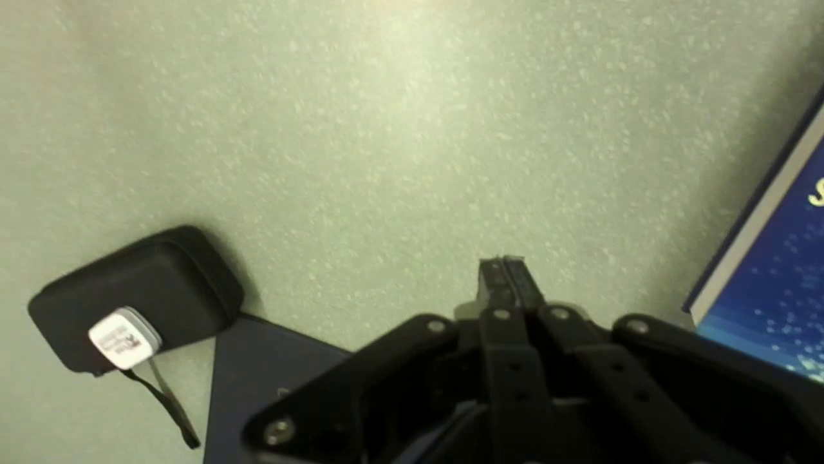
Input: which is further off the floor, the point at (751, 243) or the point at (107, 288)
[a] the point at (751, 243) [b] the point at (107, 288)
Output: [b] the point at (107, 288)
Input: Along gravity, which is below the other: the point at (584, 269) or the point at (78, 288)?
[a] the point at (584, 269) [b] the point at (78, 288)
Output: [a] the point at (584, 269)
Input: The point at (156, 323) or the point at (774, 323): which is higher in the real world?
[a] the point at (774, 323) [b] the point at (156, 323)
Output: [b] the point at (156, 323)
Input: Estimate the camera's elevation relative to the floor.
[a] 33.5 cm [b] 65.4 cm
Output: [a] 33.5 cm
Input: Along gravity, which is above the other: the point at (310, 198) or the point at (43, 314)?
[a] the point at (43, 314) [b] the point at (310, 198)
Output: [a] the point at (43, 314)
